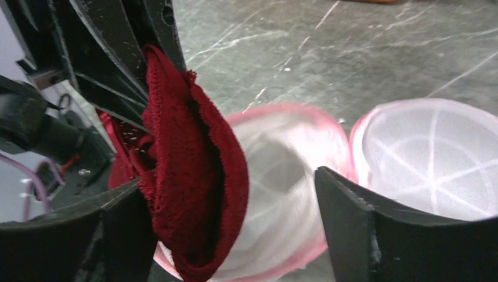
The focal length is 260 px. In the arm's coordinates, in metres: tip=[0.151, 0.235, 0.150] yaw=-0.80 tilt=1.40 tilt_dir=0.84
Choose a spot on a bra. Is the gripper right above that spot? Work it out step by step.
Bra: at (188, 177)
Where the gripper would land: (243, 171)
Gap right in the picture ≈ -0.005 m
Gap up in the picture ≈ -0.017 m
Picture right, in the arm's axes = (cos(yaw), sin(yaw)) = (cos(-0.80), sin(-0.80)) = (0.697, -0.717)
Picture up, in the arm's axes = (-sin(yaw), cos(yaw)) = (0.717, 0.697)
Move = gap right * picture right + gap up * picture up = -0.005 * (0.697, -0.717) + (-0.017) * (0.717, 0.697) = (-0.016, -0.008) m
Target = tip + move = (0.151, 0.235) + (-0.016, -0.008) = (0.135, 0.227) m
Length of the move = sqrt((-0.016)^2 + (-0.008)^2) = 0.018 m
Lined up (within 0.02 m)? 0.018 < 0.02, so yes
